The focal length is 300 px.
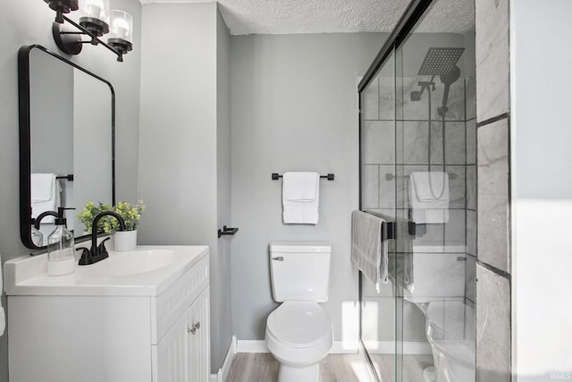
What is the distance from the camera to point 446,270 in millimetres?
1014

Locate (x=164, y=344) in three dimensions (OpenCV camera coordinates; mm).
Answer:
(-415, 527, 1037)

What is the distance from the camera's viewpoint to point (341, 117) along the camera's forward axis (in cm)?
223

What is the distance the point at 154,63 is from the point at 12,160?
1.04 metres

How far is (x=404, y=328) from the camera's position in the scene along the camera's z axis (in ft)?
4.58

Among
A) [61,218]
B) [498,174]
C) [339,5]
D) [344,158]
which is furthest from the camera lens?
[344,158]

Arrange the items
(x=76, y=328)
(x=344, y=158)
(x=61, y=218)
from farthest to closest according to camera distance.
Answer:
(x=344, y=158)
(x=61, y=218)
(x=76, y=328)

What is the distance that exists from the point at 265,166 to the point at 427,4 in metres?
1.39

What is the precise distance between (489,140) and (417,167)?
756 millimetres

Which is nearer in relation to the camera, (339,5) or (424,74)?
(424,74)

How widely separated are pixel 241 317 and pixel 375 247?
1.21 meters

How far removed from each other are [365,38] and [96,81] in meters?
1.78

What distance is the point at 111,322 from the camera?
96cm

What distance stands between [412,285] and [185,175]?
1.35m

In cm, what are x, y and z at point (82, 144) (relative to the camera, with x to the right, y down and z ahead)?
(-91, -21, 135)

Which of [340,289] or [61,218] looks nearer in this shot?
[61,218]

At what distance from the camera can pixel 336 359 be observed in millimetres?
2174

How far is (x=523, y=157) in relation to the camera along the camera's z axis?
48 cm

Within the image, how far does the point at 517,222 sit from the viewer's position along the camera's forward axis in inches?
18.9

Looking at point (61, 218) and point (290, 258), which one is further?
point (290, 258)

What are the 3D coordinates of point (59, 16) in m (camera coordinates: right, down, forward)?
(-0.77, -0.59, 1.02)

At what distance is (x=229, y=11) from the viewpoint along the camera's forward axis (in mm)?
1914

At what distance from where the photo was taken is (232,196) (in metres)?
2.25
